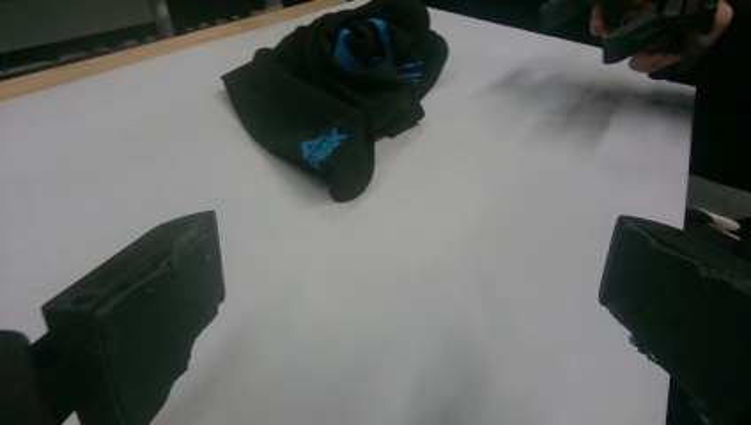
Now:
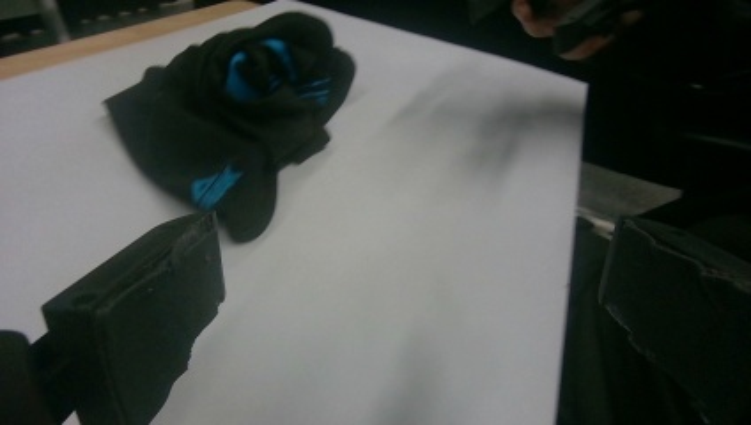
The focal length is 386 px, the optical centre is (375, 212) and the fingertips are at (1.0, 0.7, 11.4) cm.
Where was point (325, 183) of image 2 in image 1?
[419, 155]
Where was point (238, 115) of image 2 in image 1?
[343, 84]
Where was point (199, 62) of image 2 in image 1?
[309, 37]
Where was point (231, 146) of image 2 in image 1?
[336, 110]
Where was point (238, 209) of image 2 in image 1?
[345, 167]
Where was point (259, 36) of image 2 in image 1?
[363, 15]
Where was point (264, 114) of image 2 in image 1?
[367, 84]
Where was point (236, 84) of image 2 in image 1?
[343, 54]
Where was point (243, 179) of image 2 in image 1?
[348, 141]
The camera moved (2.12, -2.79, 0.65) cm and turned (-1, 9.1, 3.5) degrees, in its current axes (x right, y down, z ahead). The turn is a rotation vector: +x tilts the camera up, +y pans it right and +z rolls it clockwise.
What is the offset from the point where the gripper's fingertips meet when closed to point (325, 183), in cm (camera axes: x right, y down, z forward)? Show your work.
Same point in image 1: (419, 155)
Lens distortion: small
Without the rotation = (419, 155) rotated by (1, -9.1, -3.5) degrees = (354, 148)
Shift in y = 148 - 183 = -35 px
Pixels from centre = 148 - 212 = -64 px
Depth = (focal length · move down - pixels from centre · move ahead) / shift = (386 · (-2.79) - (-64) · 0.65) / (-35) = (-1076.94 - (-41.6)) / (-35) = -1035.34 / (-35) = 29.6 cm
Right of the camera = (x - centre x) · depth / focal length = (325 - 375) · 29.6 / 386 = -3.8 cm
Down from the camera = (y - centre y) · depth / focal length = (183 - 212) · 29.6 / 386 = -2.2 cm
Offset = (right, down, depth) - fingertips = (-3.8, -2.2, 29.6) - (1.0, 0.7, 11.4) = (-4.8, -2.9, 18.2) cm
Between the fingers? no
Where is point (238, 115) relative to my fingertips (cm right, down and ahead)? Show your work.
Same point in image 1: (343, 84)
Lens distortion: small
Without the rotation = (343, 84) rotated by (1, -9.1, -3.5) degrees = (271, 77)
Shift in y = 77 - 115 = -38 px
Pixels from centre = 77 - 212 = -135 px
Depth = (focal length · move down - pixels from centre · move ahead) / shift = (386 · (-2.79) - (-135) · 0.65) / (-38) = (-1076.94 - (-87.75)) / (-38) = -989.19 / (-38) = 26.0 cm
Right of the camera = (x - centre x) · depth / focal length = (238 - 375) · 26.0 / 386 = -9.2 cm
Down from the camera = (y - centre y) · depth / focal length = (115 - 212) · 26.0 / 386 = -6.5 cm
Offset = (right, down, depth) - fingertips = (-9.2, -6.5, 26.0) - (1.0, 0.7, 11.4) = (-10.2, -7.2, 14.6) cm
Between the fingers? no
